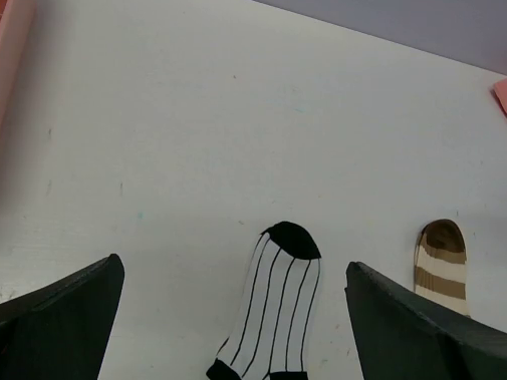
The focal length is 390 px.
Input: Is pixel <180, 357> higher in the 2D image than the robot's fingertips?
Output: no
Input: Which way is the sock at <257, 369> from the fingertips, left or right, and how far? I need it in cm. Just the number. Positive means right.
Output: 1.4
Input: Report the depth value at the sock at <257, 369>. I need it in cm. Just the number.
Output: 36.7
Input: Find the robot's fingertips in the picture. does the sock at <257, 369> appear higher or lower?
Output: lower
